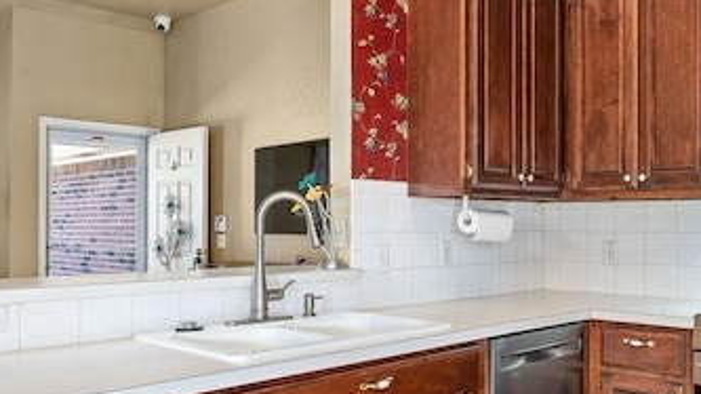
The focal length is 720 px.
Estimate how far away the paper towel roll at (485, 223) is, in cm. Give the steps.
Opposite edges: (455, 223), (514, 229)
Actual size ≈ 24.5 cm
Size in the image = sqrt((514 - 455)^2 + (229 - 223)^2) = 59 px
Depth = focal length * actual size / size in the image = 720 * 24.5 / 59 = 299.0 cm
